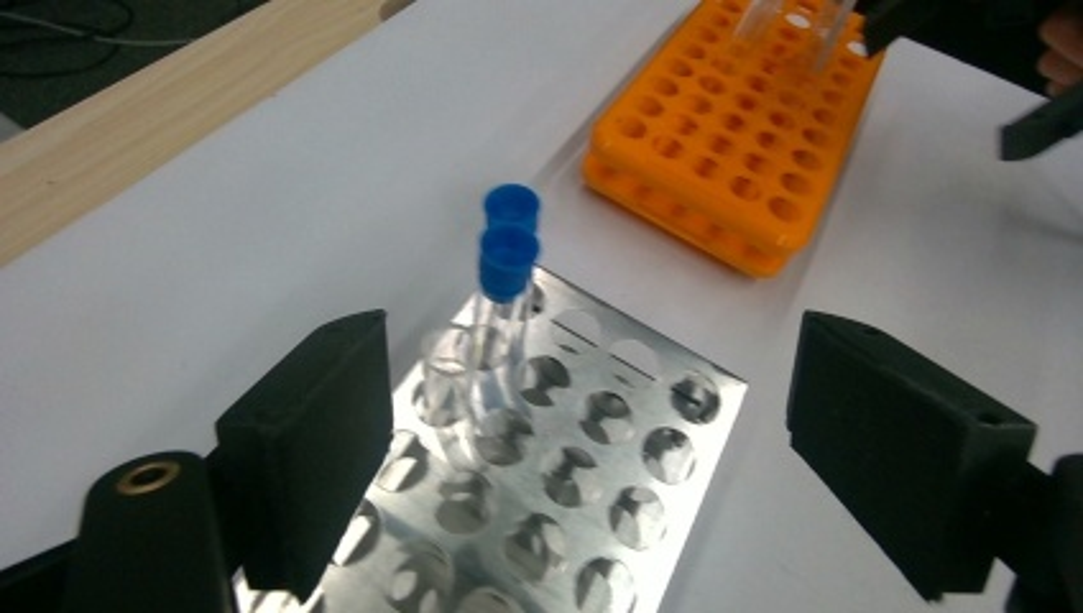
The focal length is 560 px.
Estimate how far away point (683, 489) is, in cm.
17.4
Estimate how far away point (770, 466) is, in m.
0.261
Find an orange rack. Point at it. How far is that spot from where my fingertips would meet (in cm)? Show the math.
Where the fingertips would meet: at (588, 343), depth ≈ 11.4 cm
Orange rack: at (719, 141), depth ≈ 30.5 cm
Ahead = object depth - fingertip depth = 30.5 - 11.4 = 19.1 cm
Right of the fingertips ≈ 8.8 cm
Down from the fingertips ≈ -9.8 cm
Total distance = sqrt(ahead^2 + right^2 + down^2) = sqrt(19.1^2 + 8.8^2 + (-9.8)^2) = 23.2 cm
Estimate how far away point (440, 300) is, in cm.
28.0
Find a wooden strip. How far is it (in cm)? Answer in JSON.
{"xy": [88, 151], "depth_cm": 32.0}
